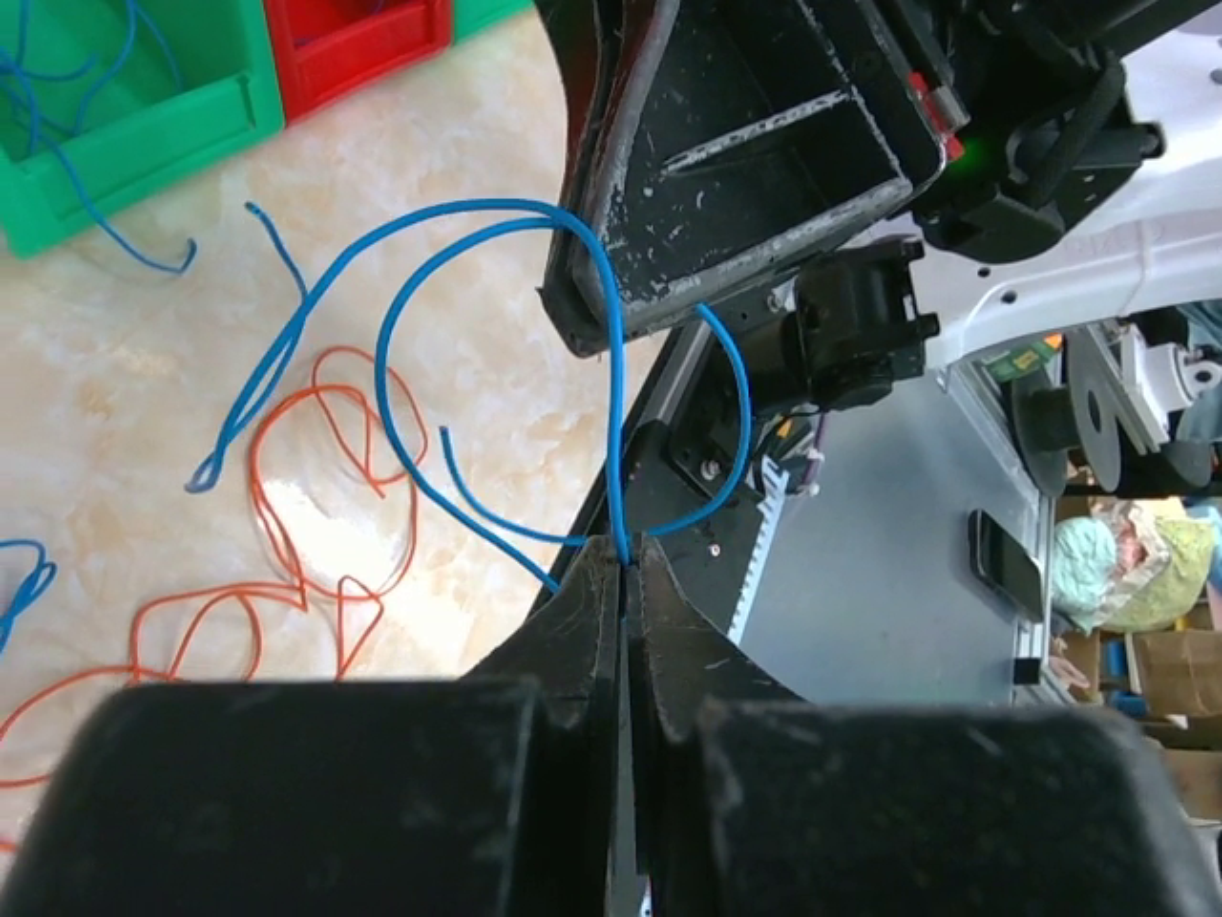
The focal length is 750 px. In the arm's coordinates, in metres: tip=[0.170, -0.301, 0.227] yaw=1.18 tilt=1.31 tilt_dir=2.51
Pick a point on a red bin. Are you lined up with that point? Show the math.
Red bin: pixel (333, 46)
Going straight down, the gripper lands at: (284, 645)
Error right in the picture: about -0.035 m (measured in the arm's xy plane; from this camera angle, the point appears right of the landing spot)
Error up in the picture: about 0.253 m
Picture right, in the arm's axes = (cos(yaw), sin(yaw)) = (cos(1.18), sin(1.18)) = (0.381, 0.925)
Picture up, in the arm's axes = (-sin(yaw), cos(yaw)) = (-0.925, 0.381)
Move = error right * picture right + error up * picture up = -0.035 * (0.381, 0.925) + 0.253 * (-0.925, 0.381) = (-0.247, 0.064) m
Target = tip + move = (0.170, -0.301) + (-0.247, 0.064) = (-0.077, -0.237) m
Length of the move = sqrt((-0.247)^2 + 0.064^2) = 0.255 m
Lined up (within 0.02 m)? 0.255 >= 0.02, so no
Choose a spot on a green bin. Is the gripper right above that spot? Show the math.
Green bin: pixel (149, 134)
Going straight down, the gripper lands at: (284, 645)
Error right in the picture: about -0.090 m
Error up in the picture: about 0.173 m
Picture right, in the arm's axes = (cos(yaw), sin(yaw)) = (cos(1.18), sin(1.18)) = (0.381, 0.925)
Picture up, in the arm's axes = (-sin(yaw), cos(yaw)) = (-0.925, 0.381)
Move = error right * picture right + error up * picture up = -0.090 * (0.381, 0.925) + 0.173 * (-0.925, 0.381) = (-0.194, -0.017) m
Target = tip + move = (0.170, -0.301) + (-0.194, -0.017) = (-0.024, -0.318) m
Length of the move = sqrt((-0.194)^2 + (-0.017)^2) = 0.195 m
Lined up (within 0.02 m)? 0.195 >= 0.02, so no
